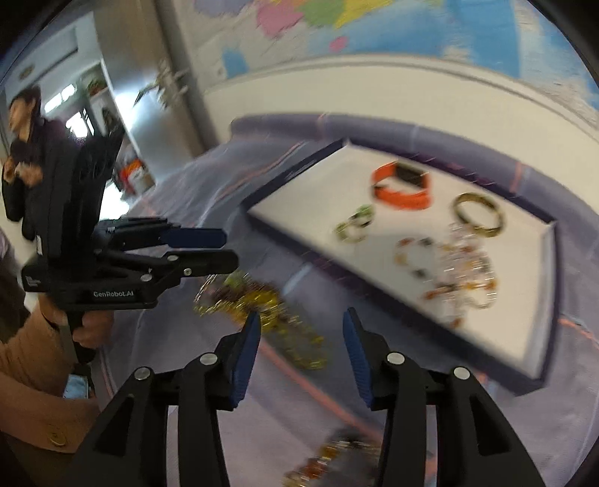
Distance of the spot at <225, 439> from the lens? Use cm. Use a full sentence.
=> The camera sees the spot at <225, 439> at a depth of 11 centimetres.
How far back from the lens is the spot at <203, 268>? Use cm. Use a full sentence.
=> The camera sees the spot at <203, 268> at a depth of 15 centimetres.
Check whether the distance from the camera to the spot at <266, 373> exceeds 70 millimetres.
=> yep
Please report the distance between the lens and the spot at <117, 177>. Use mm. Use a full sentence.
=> Measured from the camera, the spot at <117, 177> is 2533 millimetres away.
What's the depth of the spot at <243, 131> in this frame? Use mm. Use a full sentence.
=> The depth of the spot at <243, 131> is 517 millimetres.
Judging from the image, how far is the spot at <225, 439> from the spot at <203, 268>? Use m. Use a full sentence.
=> The actual distance between the spot at <225, 439> and the spot at <203, 268> is close to 0.12 metres.
